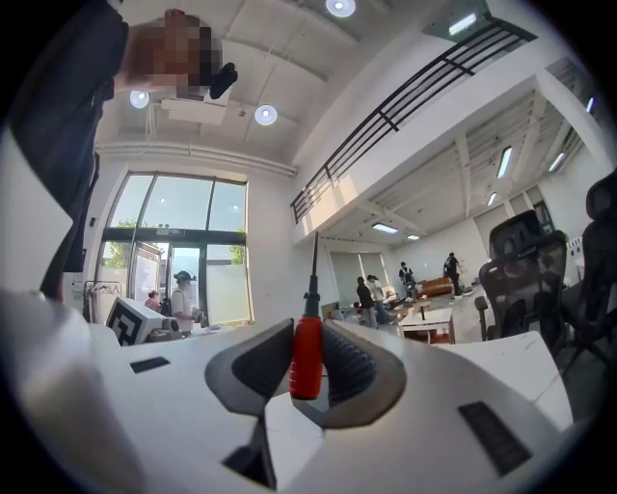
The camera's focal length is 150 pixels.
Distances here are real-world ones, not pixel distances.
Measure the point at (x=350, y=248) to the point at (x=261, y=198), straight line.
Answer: 3.47 meters
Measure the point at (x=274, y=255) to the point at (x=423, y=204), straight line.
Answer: 4.15 meters
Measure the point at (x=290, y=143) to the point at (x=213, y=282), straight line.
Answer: 4.77 meters
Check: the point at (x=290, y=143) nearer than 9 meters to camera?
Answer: yep
